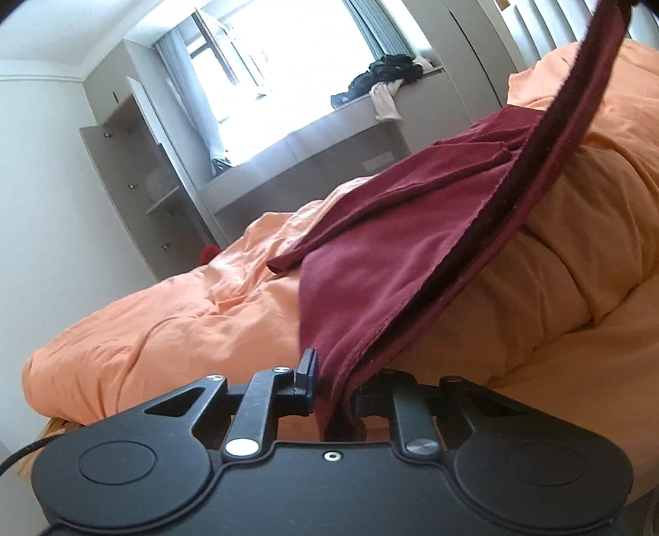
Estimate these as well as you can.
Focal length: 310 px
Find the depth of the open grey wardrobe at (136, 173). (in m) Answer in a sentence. Relative to the camera, the open grey wardrobe at (136, 173) sits at a depth of 1.999 meters.
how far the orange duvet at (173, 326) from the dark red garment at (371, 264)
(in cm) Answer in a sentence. The dark red garment at (371, 264) lies at a distance from the orange duvet at (173, 326) of about 24.9 centimeters.
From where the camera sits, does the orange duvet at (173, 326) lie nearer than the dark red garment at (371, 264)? no
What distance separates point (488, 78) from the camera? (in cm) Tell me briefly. Point (488, 78) has a depth from the camera of 150.3 centimeters.
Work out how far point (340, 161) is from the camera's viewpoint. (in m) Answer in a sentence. The estimated depth of point (340, 161) from the camera is 2.299 meters.
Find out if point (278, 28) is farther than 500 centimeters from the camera no
